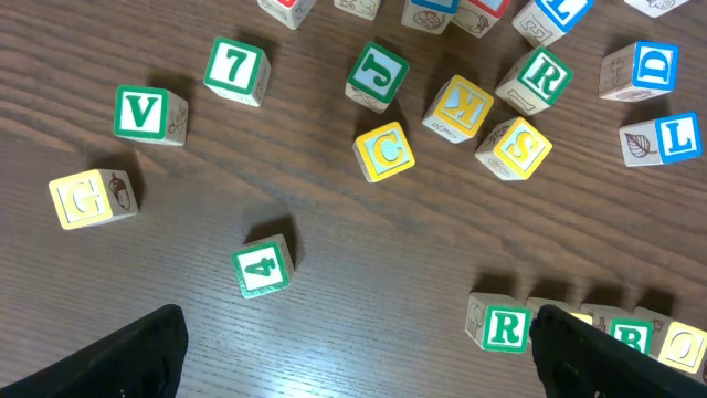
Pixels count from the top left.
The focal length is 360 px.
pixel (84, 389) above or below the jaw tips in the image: below
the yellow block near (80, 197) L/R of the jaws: left
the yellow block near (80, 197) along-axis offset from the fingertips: 119 mm
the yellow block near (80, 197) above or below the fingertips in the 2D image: above
